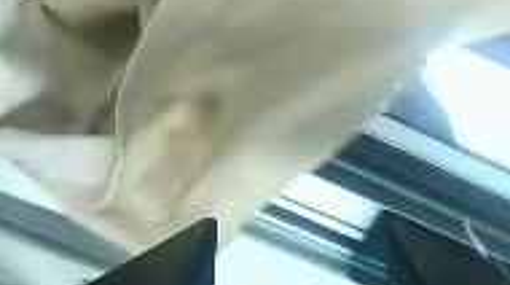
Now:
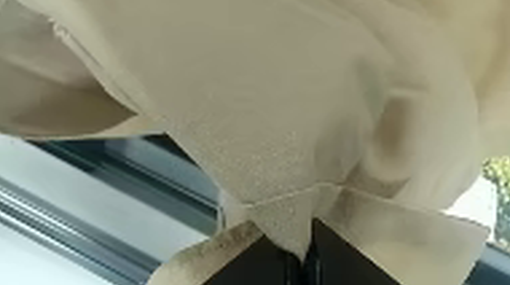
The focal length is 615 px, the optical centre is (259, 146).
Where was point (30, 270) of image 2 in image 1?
out of view
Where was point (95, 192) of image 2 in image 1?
out of view
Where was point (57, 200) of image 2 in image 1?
out of view
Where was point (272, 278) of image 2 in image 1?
on the gripper
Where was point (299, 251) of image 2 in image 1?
moved
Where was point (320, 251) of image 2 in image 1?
on the gripper
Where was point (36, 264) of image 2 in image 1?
out of view
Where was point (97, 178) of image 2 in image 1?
out of view
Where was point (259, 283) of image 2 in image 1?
on the gripper
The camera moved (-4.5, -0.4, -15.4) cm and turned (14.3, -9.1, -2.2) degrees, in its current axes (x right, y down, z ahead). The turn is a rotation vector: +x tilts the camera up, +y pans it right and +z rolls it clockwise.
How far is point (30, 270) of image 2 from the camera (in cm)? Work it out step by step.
In image 1: out of view, so can't triangulate
Estimated depth ≈ 50.6 cm
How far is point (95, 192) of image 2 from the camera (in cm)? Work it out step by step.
In image 1: out of view, so can't triangulate
Estimated depth ≈ 47.2 cm
